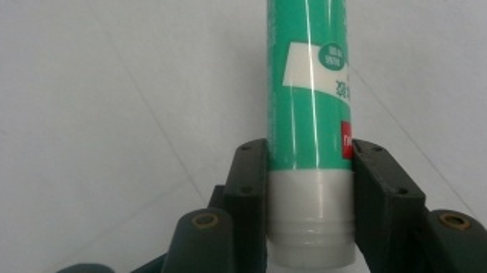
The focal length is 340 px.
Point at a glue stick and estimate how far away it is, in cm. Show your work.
Pixel: (309, 129)
Endpoints: (270, 116), (349, 116)
Size in the image = 349 - 270 = 79 px
Physical size ≈ 2.0 cm
Depth = focal length * physical size / size in the image = 340 * 2.0 / 79 = 8.6 cm
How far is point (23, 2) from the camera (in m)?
0.187
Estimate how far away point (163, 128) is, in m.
0.162
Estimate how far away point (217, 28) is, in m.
0.173
